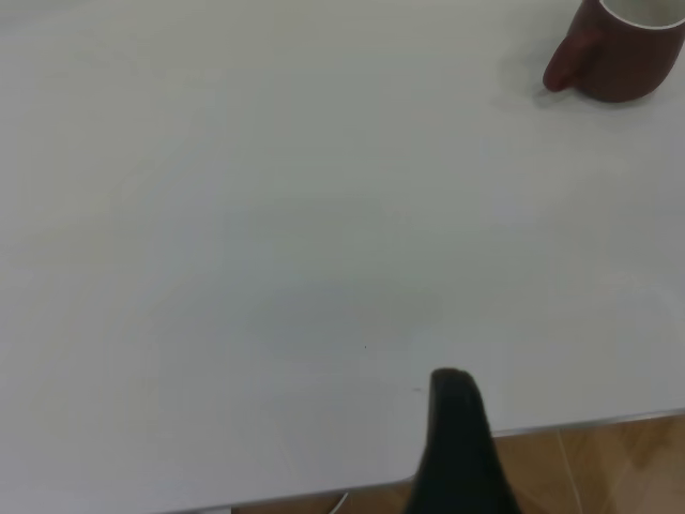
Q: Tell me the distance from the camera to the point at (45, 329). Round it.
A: 51 cm
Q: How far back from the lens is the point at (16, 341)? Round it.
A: 50 cm
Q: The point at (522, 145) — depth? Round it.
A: 57 cm
